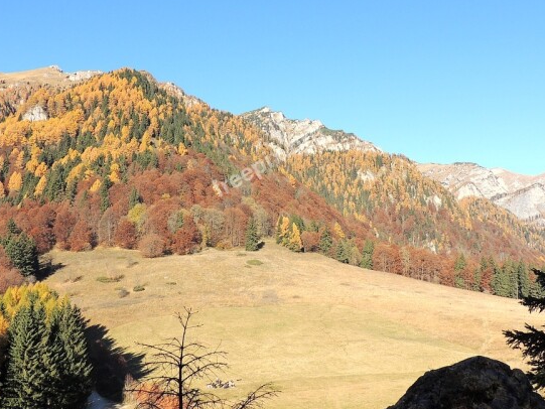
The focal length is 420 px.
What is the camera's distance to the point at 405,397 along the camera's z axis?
887cm

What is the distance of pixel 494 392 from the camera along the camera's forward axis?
7905mm

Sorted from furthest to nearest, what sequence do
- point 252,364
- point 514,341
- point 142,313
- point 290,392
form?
point 142,313 → point 252,364 → point 290,392 → point 514,341

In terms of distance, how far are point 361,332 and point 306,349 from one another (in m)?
10.4

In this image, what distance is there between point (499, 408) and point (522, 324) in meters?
63.8

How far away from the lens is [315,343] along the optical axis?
60997 mm

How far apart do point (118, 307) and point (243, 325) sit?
23245 millimetres

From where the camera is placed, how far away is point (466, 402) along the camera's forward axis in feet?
25.5

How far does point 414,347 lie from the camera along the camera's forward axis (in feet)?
190

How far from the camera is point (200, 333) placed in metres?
63.6

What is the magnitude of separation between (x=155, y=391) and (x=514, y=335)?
447 inches

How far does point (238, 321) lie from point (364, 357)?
22.4 metres

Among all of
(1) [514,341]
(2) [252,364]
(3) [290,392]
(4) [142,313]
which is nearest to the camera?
(1) [514,341]

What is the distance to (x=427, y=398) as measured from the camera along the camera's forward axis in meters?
8.03

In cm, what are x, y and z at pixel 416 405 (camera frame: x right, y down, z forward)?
(271, 376, 782)

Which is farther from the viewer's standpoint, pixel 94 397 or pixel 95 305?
pixel 95 305

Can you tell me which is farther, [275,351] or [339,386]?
[275,351]

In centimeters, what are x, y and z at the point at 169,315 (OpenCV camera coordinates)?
(-1711, 1872, 7199)

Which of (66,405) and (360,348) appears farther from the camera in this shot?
(360,348)

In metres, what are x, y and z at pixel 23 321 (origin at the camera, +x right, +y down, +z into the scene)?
(-26.24, 12.43, 46.18)

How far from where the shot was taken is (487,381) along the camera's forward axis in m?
8.05

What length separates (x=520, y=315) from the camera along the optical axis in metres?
68.4

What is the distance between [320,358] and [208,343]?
52.5 ft
